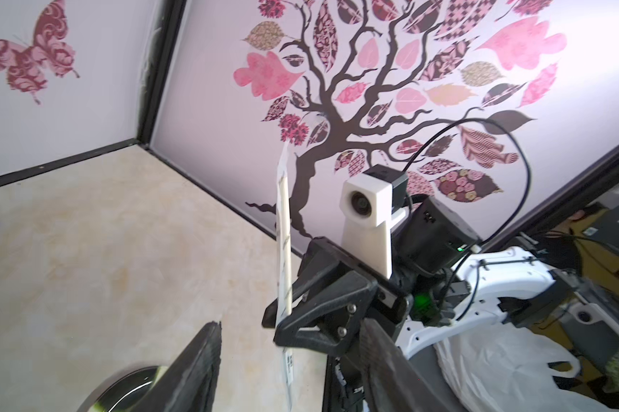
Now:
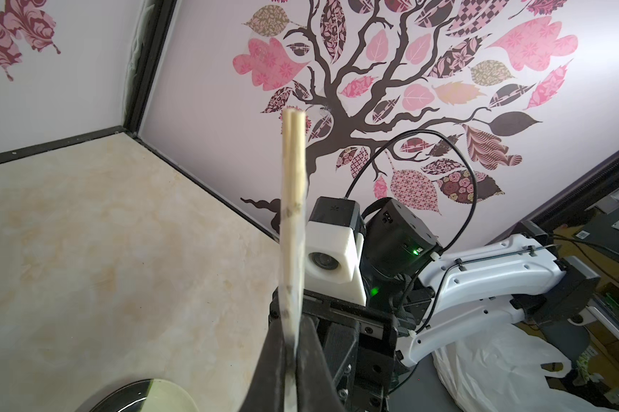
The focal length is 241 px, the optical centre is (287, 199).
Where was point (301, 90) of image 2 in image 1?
[298, 98]
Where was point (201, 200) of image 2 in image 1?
[207, 205]
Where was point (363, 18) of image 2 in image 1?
[353, 29]
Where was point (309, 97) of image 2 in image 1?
[306, 105]
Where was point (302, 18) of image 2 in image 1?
[296, 31]
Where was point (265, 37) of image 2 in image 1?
[262, 51]
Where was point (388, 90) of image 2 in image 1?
[380, 94]
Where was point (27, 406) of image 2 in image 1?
[54, 384]
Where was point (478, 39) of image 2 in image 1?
[466, 42]
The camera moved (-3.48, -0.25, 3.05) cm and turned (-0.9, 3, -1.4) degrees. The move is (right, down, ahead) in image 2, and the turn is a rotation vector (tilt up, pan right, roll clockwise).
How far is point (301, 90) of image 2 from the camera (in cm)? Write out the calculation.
Same point in image 1: (298, 98)
Lens distortion: small, but non-square pixels can throw off triangulation
Estimated depth ≈ 62.5 cm
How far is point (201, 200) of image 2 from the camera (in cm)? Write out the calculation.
Same point in image 1: (207, 205)
Lens distortion: small
Without the rotation = (207, 205) rotated by (0.9, -3, 1.4) degrees = (193, 199)
Shift in x = 193 − 201 = -8 px, too small to triangulate
Estimated depth ≈ 65.0 cm
